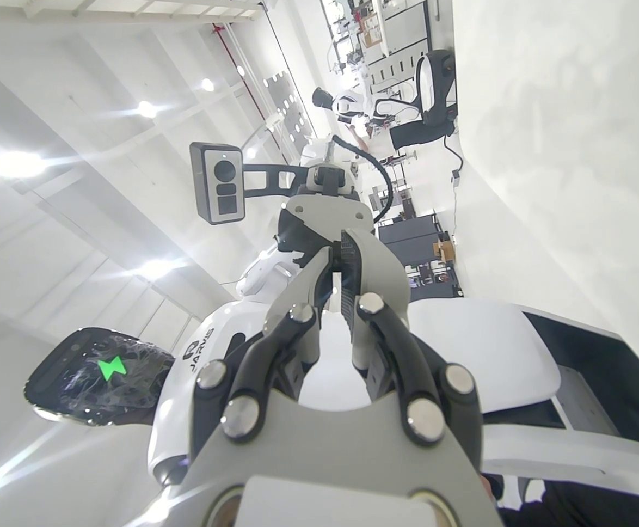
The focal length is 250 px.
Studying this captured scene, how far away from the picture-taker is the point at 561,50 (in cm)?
18.9

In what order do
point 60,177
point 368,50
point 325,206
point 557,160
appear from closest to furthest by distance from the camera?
point 325,206
point 557,160
point 368,50
point 60,177

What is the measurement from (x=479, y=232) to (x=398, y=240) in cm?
231.0

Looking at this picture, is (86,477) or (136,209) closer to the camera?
(86,477)

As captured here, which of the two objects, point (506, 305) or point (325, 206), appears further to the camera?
point (506, 305)

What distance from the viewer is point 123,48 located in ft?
12.41

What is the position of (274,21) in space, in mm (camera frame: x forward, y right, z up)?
(4830, -938, 5127)

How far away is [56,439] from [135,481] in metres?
1.16

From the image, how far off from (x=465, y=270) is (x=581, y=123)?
436.2cm

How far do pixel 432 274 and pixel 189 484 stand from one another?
519.8 cm

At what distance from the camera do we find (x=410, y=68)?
2.78 m

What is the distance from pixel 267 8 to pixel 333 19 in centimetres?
141.6

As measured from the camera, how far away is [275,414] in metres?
0.07

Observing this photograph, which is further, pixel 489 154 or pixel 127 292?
pixel 127 292

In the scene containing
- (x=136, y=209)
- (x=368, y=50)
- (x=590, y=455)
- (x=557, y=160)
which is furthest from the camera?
(x=136, y=209)

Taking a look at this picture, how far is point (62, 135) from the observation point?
10.822 feet

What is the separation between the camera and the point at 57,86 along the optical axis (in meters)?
3.22

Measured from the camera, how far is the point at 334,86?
530.4cm

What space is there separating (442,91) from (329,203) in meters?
2.77

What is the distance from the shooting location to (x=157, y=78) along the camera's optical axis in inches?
164.68

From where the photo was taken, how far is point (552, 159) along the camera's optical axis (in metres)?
0.24

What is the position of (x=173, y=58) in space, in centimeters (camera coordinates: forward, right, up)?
(435.1, -264.0, 375.6)

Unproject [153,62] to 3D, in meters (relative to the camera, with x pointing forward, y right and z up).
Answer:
(4.138, -2.839, 3.473)
